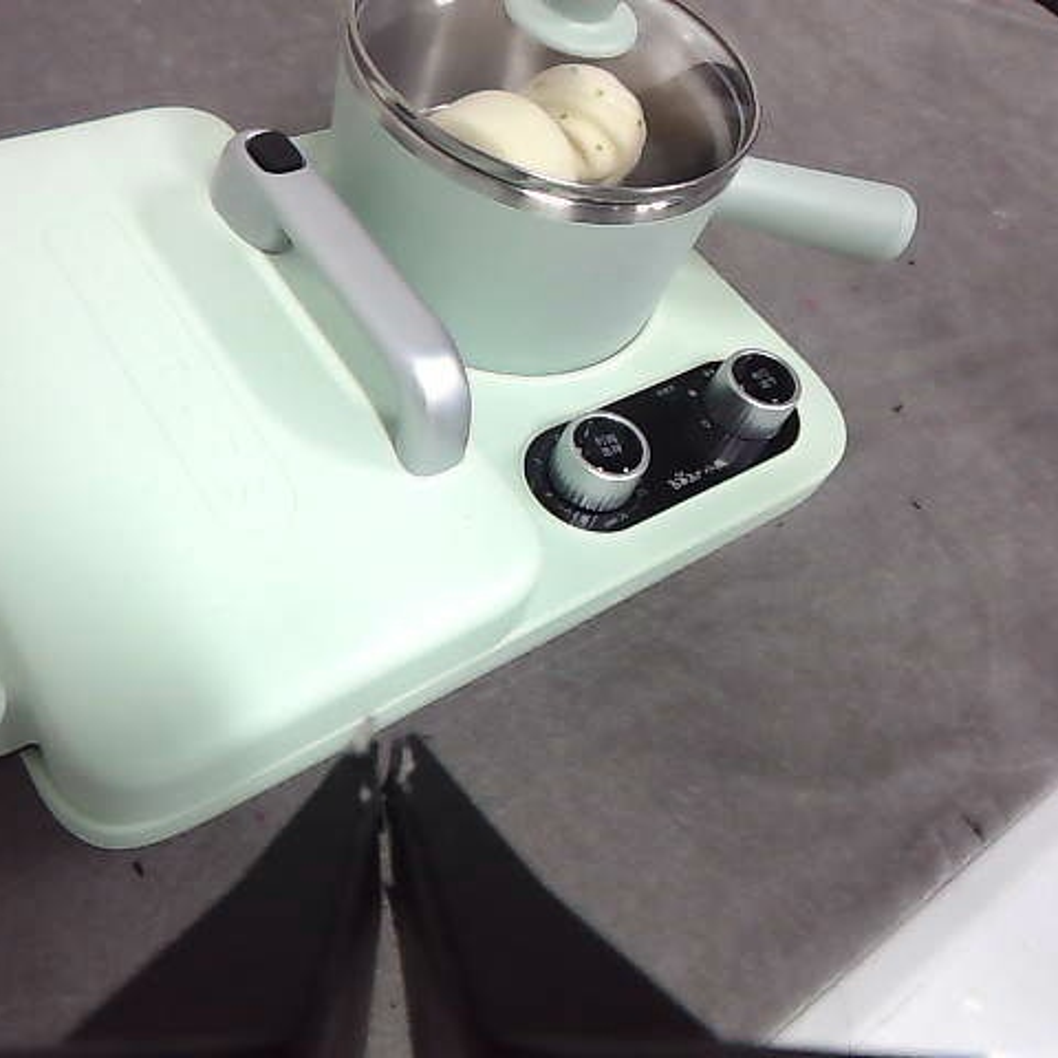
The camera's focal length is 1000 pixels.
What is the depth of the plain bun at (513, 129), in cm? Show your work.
Physical size ≈ 5.3 cm
Endpoints: (452, 102), (581, 159)
Size in the image = sqrt((581 - 452)^2 + (159 - 102)^2) = 141 px
Depth = focal length * physical size / size in the image = 1000 * 5.3 / 141 = 37.6 cm
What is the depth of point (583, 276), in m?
0.36
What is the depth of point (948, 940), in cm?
36.8
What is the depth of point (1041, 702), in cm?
43.3
